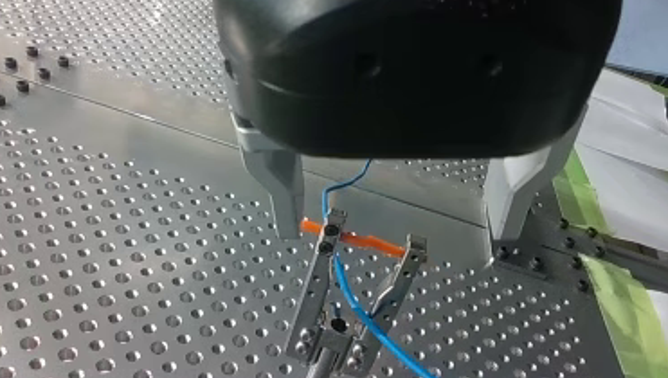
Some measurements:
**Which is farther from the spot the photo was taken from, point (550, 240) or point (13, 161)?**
Point (550, 240).

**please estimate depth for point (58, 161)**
Approx. 413mm.

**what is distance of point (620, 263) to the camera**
Approx. 500mm.

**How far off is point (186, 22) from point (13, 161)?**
Approx. 339mm.

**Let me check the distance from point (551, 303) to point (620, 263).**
Approx. 123mm.

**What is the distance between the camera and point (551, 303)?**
Approx. 425mm.

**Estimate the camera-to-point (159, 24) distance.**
Approx. 655mm.

